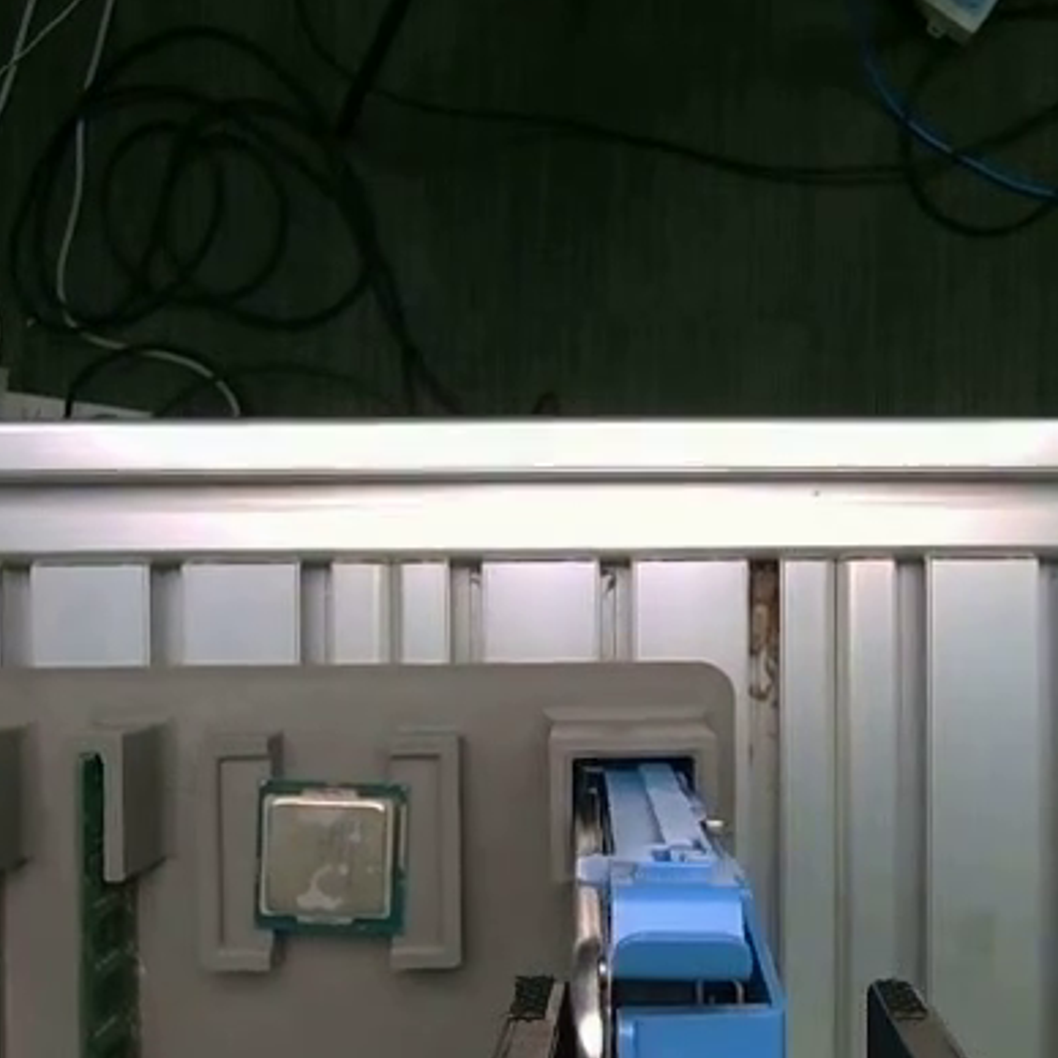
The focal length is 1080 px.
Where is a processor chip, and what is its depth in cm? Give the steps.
Pixel: (328, 860)
Edge pixels: (258, 855), (406, 859)
Apparent size = √((406 - 258)² + (859 - 855)²) = 148 px
Real size ≈ 3.7 cm
Depth = focal length × real size / apparent size = 1080 × 3.7 / 148 = 27.0 cm
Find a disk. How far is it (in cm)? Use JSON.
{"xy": [683, 1013], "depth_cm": 13.2}
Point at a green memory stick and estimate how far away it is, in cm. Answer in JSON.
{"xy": [110, 972], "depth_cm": 26.2}
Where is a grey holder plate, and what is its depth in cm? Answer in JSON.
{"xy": [481, 726], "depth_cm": 27.9}
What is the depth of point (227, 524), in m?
0.29
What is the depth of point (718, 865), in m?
0.15
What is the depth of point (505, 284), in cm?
112.7
